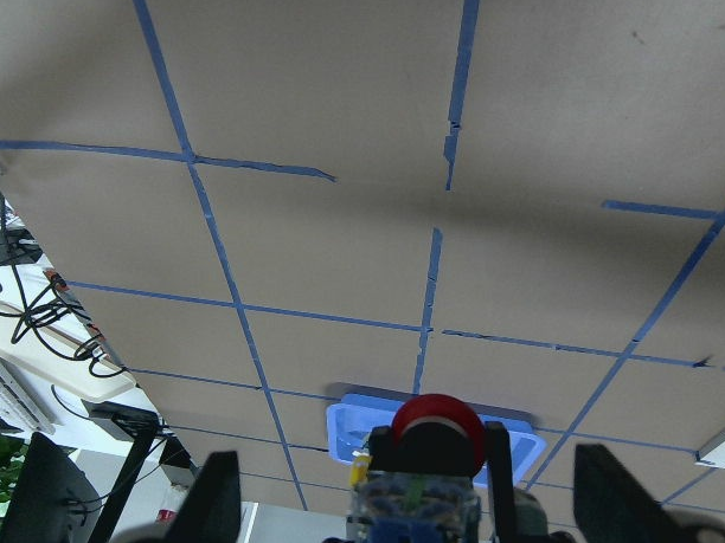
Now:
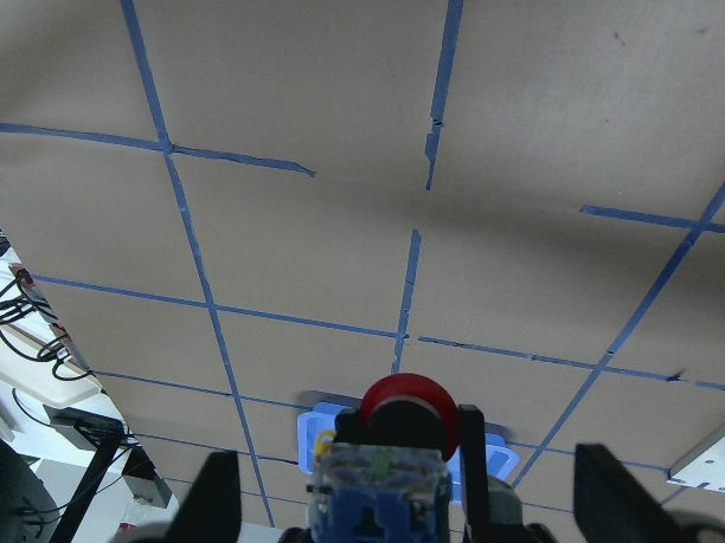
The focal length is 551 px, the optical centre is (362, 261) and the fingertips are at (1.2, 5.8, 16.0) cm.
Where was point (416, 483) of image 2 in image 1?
[448, 512]
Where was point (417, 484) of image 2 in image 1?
[449, 514]
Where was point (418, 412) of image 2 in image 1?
[447, 432]
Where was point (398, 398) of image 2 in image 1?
[427, 419]
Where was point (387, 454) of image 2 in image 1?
[421, 482]
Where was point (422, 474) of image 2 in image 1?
[453, 503]
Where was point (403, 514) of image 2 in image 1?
[437, 542]
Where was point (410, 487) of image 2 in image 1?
[443, 518]
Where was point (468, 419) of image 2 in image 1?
[494, 436]
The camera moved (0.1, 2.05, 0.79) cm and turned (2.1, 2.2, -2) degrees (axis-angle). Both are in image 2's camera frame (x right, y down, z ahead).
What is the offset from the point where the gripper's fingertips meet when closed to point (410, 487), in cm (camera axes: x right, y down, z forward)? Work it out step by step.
Match in image 1: (443, 518)
Lens distortion: small
Corrected for the turn = (443, 518) rotated by (-2.1, -2.2, 2) degrees = (413, 544)
Shift in y = 544 - 487 = 57 px
Pixels from centre = 544 - 261 = 283 px
Depth = (focal length * move down - pixels from centre * move ahead) / shift = (551 * 2.05 - 283 * 0.79) / 57 = (1129.55 - 223.57) / 57 = 905.98 / 57 = 15.9 cm
Right of the camera = (x - centre x) * depth / focal length = (410 - 362) * 15.9 / 551 = 1.4 cm
Down from the camera = (y - centre y) * depth / focal length = (487 - 261) * 15.9 / 551 = 6.5 cm
From the fingertips = (right, down, depth) - fingertips = (1.4, 6.5, 15.9) - (1.2, 5.8, 16.0) = (0.2, 0.7, -0.1) cm
Would the fingertips close on that exact spot? yes
